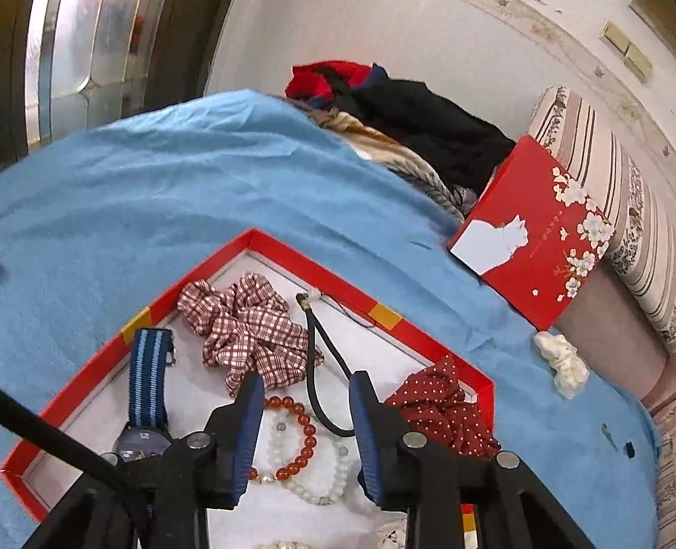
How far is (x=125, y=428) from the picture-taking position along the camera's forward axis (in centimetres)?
12.3

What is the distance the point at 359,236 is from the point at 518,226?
0.843ft

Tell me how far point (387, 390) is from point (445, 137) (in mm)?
551

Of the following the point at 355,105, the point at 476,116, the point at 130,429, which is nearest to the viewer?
the point at 130,429

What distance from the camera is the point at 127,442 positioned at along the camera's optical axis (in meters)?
0.116

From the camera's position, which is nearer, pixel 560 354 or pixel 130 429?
pixel 130 429

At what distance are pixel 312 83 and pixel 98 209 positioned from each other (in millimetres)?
610

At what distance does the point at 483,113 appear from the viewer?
0.659 meters

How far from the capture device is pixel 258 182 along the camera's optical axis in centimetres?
37.0

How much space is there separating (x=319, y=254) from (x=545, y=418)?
0.346m

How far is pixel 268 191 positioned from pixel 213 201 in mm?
76

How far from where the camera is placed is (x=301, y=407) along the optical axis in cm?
18.3

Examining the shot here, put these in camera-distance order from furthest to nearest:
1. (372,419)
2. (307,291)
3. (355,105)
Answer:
(355,105)
(307,291)
(372,419)

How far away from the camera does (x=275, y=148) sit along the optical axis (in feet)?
1.394

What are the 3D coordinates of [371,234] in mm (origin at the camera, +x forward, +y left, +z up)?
(388, -42, 49)

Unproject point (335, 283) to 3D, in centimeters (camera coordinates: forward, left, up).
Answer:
(26.4, 0.2, -0.8)

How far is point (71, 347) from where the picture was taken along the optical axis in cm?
14.4

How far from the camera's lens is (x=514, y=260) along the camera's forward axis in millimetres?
436

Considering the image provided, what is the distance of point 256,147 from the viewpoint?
41.5 cm

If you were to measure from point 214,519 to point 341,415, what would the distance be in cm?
11.0

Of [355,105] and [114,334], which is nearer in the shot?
[114,334]

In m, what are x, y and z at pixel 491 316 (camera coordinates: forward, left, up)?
(0.397, -0.213, -0.053)

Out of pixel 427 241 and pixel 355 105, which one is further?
pixel 355 105
